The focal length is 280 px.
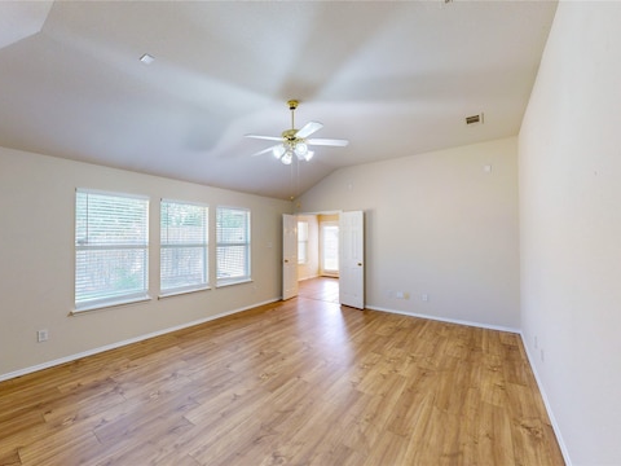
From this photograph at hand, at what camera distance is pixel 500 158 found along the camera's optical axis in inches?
187

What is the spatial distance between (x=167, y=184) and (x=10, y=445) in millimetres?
3314

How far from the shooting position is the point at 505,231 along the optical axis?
4.72 metres

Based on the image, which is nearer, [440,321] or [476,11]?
[476,11]

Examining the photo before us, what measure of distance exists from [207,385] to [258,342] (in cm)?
117

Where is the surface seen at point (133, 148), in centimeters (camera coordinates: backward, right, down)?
(-321, -222, -105)

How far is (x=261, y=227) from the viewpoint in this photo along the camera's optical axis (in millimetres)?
5948

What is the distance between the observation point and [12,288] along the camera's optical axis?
2583mm

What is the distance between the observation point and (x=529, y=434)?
2.36 meters

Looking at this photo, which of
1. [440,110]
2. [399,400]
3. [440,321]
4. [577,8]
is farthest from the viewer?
[440,321]

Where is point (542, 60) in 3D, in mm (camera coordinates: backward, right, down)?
(-2677, 1890, -1445)

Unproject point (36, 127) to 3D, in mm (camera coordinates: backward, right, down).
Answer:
(-2451, -2757, -1058)

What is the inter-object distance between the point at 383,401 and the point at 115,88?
12.2 feet

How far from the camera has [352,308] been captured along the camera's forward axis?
5.85 metres

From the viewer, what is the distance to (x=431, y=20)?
209cm

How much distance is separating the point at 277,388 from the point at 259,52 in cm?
300

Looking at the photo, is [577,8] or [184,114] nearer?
[577,8]

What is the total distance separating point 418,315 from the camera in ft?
17.7

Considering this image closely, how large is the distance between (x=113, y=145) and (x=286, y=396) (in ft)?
11.0

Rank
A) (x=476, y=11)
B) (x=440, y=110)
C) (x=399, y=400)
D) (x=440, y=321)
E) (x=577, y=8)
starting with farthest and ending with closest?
(x=440, y=321) > (x=440, y=110) > (x=399, y=400) > (x=476, y=11) > (x=577, y=8)

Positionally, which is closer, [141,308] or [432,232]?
[141,308]

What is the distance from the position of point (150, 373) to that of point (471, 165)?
5.42 m

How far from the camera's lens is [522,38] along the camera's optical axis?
239cm
